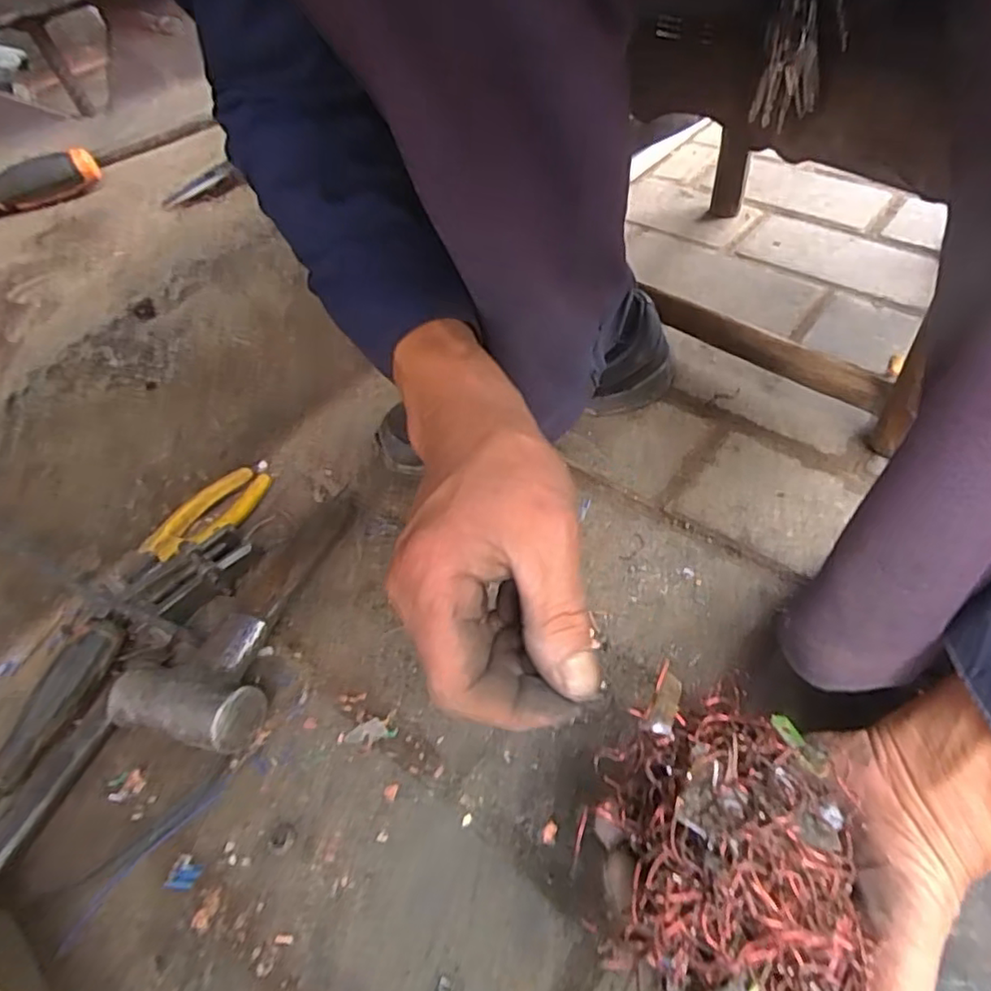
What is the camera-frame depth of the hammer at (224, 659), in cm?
46.3
